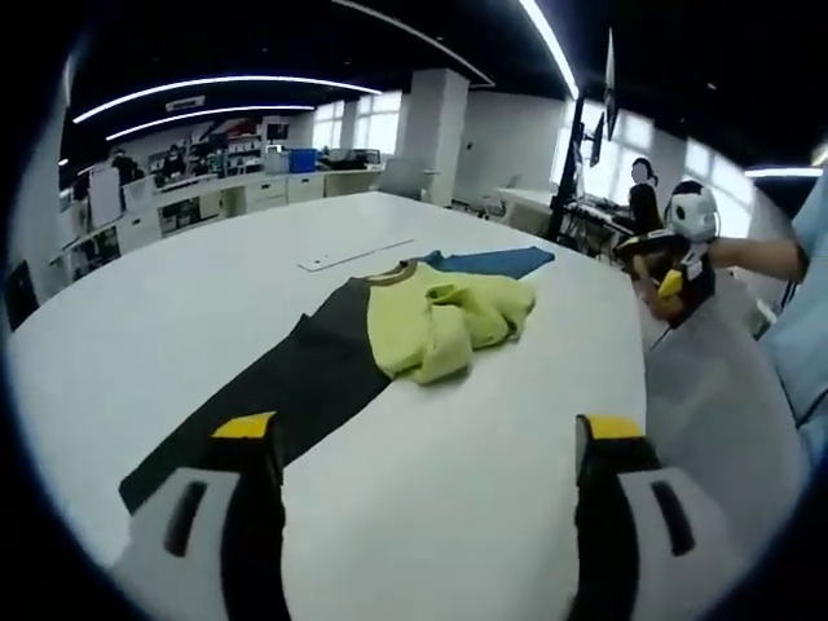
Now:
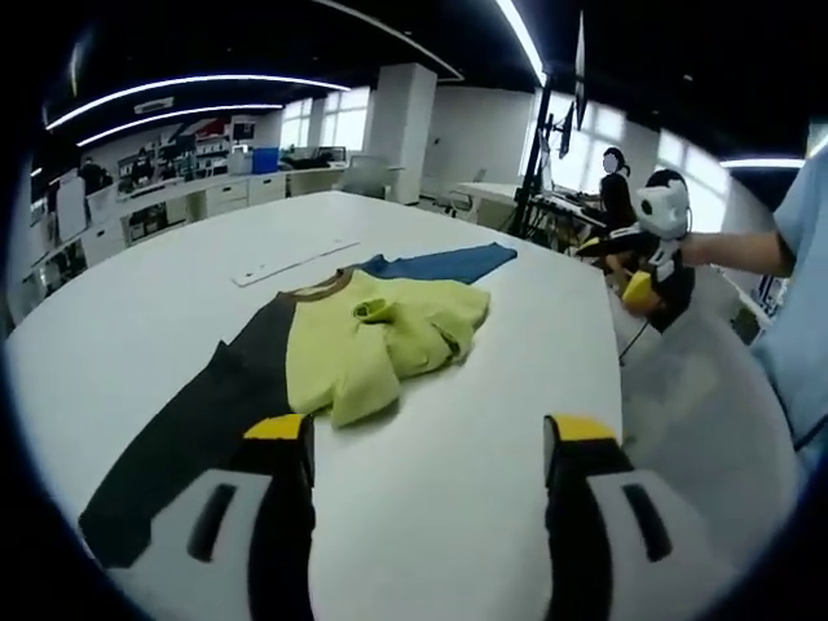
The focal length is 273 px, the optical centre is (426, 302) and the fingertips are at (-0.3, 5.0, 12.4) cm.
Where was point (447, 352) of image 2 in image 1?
[507, 330]
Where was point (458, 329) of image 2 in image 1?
[514, 313]
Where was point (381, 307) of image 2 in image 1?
[450, 291]
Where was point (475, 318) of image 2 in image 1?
[526, 306]
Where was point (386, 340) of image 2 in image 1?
[463, 316]
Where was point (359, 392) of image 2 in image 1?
[444, 355]
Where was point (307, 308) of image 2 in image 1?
[381, 291]
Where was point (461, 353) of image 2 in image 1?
[517, 333]
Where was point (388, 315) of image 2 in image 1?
[458, 298]
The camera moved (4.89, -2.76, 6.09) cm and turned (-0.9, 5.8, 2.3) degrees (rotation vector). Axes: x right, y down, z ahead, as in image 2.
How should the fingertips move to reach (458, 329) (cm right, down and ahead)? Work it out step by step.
Match in image 1: (514, 313)
Lens distortion: too large to triangulate
Estimated depth: about 32.0 cm
Right of the camera = (x - centre x) * depth / focal length = (458 - 426) * 32.0 / 273 = 3.8 cm
Down from the camera = (y - centre y) * depth / focal length = (329 - 302) * 32.0 / 273 = 3.2 cm
From the fingertips = (right, down, depth) - fingertips = (3.8, 3.2, 32.0) - (-0.3, 5.0, 12.4) = (4.1, -1.8, 19.6) cm
Between the fingers? no
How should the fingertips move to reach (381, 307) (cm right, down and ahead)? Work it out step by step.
Match in image 1: (450, 291)
Lens distortion: small
Without the rotation = (450, 291) rotated by (0.9, -5.8, -2.3) degrees = (422, 286)
Disparity in x = 422 - 381 = 41 px
Pixels from centre = 422 - 426 = -4 px
Depth = (focal length * move right - pixels from centre * move ahead) / disparity = (273 * 4.89 - (-4) * 6.09) / 41 = (1334.97 - (-24.36)) / 41 = 1359.33 / 41 = 33.2 cm
Right of the camera = (x - centre x) * depth / focal length = (381 - 426) * 33.2 / 273 = -5.5 cm
Down from the camera = (y - centre y) * depth / focal length = (307 - 302) * 33.2 / 273 = 0.6 cm
From the fingertips = (right, down, depth) - fingertips = (-5.5, 0.6, 33.2) - (-0.3, 5.0, 12.4) = (-5.2, -4.4, 20.8) cm
Between the fingers? no
